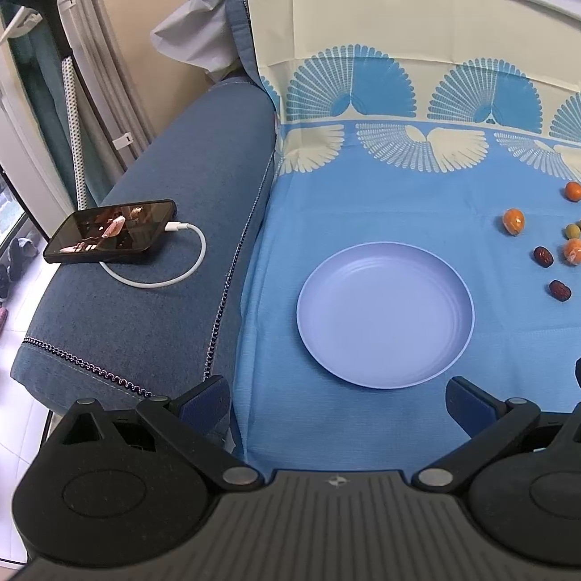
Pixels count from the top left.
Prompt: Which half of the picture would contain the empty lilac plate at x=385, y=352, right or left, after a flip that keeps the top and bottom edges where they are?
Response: Left.

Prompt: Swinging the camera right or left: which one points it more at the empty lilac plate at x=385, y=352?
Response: Right.

